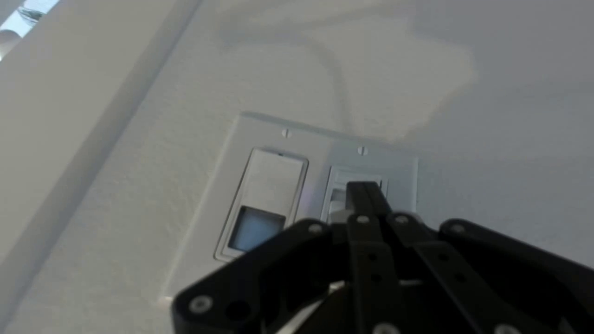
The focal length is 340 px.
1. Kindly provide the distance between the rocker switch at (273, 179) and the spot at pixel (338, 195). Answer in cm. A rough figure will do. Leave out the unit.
4
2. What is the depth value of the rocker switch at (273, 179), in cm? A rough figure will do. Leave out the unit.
19
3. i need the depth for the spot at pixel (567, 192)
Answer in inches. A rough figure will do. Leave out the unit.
8
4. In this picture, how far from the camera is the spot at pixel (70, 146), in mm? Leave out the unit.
185
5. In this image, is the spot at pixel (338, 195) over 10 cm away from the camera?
Yes.
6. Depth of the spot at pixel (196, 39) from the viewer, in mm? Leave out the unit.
244
